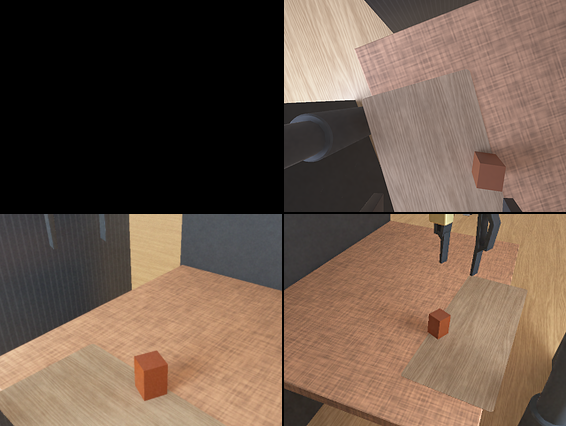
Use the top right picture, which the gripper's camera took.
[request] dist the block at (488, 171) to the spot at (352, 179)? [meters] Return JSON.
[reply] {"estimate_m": 0.674}
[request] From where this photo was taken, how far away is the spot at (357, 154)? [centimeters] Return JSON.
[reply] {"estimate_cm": 87.1}
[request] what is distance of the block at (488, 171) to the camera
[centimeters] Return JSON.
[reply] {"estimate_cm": 27.0}
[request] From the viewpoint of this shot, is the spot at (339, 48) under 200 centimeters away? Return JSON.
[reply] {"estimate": true}
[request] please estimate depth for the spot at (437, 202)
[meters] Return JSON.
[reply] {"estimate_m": 0.345}
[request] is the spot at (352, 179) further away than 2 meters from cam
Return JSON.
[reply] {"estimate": false}
